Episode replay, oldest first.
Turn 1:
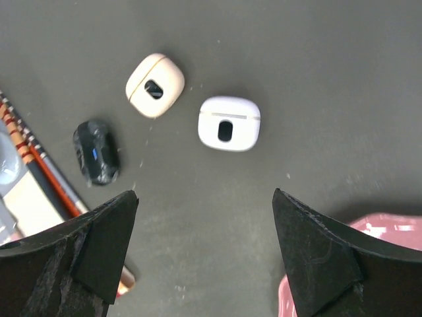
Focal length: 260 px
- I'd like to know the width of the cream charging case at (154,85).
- 5 centimeters.
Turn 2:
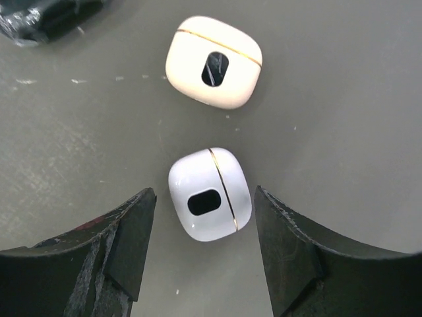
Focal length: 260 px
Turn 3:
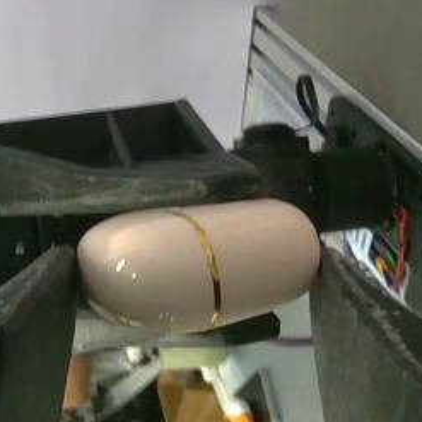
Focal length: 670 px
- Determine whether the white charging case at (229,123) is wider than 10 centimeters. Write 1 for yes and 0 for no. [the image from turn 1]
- 0
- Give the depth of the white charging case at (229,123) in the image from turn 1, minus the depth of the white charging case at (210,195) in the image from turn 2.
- 7 centimeters.
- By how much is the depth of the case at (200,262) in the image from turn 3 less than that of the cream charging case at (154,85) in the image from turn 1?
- 10 centimeters.
